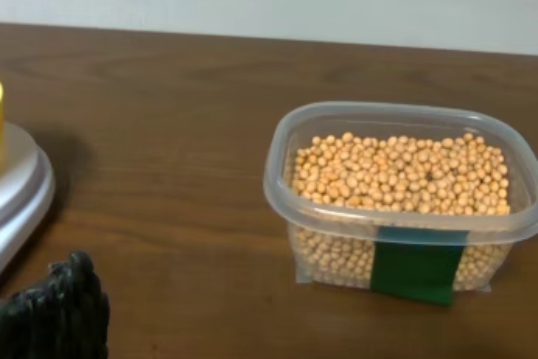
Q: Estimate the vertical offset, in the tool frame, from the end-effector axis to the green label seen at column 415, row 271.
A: 12.2 cm down
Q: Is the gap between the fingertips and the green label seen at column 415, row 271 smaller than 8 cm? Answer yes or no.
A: no
